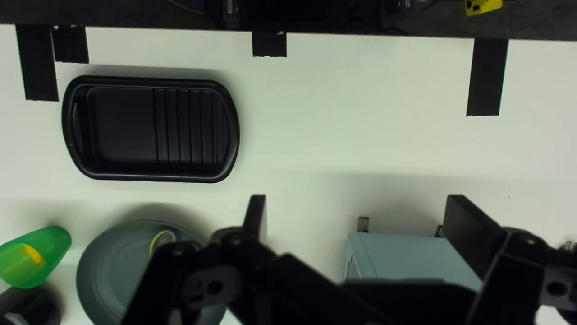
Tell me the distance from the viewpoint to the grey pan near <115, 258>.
approximately 56.1cm
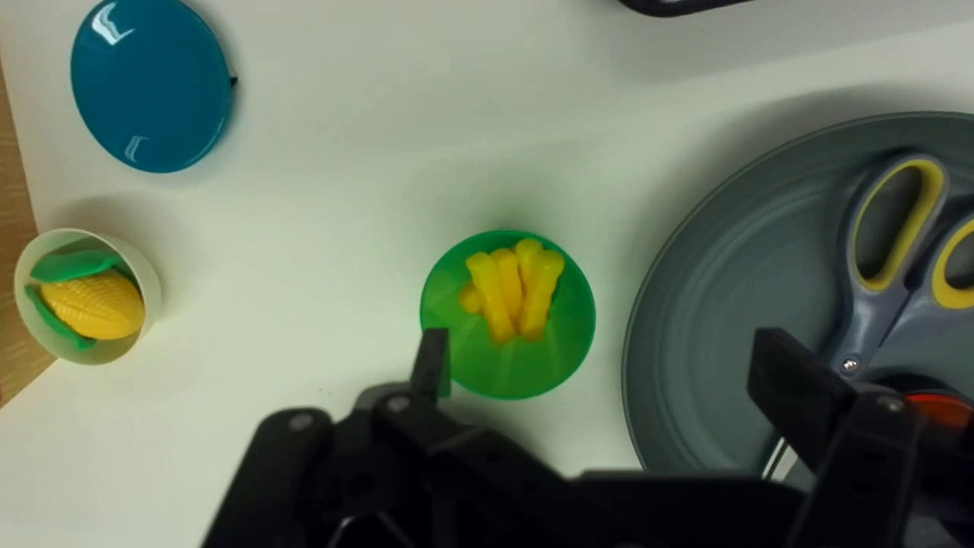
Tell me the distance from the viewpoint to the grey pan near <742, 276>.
approximately 29.8cm
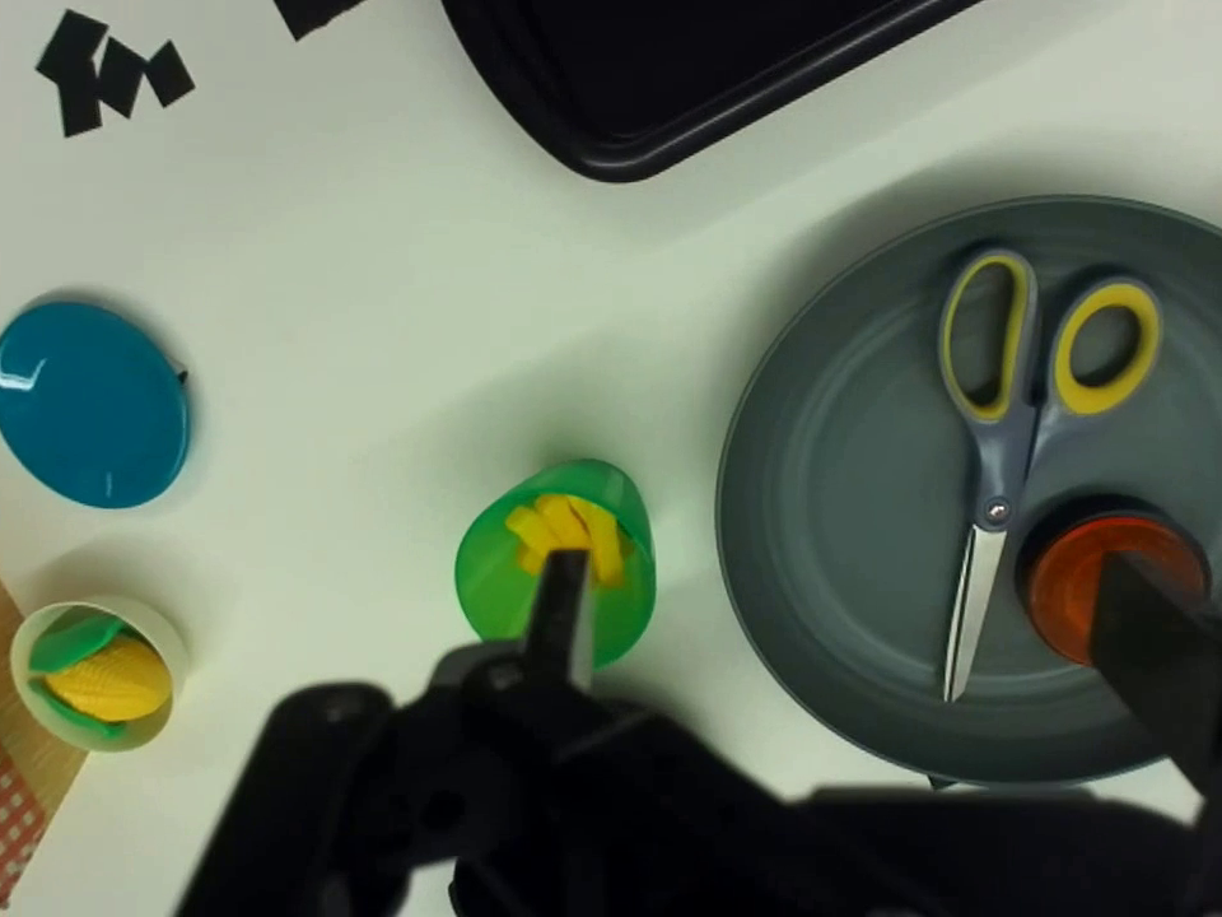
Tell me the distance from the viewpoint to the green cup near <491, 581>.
approximately 35.2cm
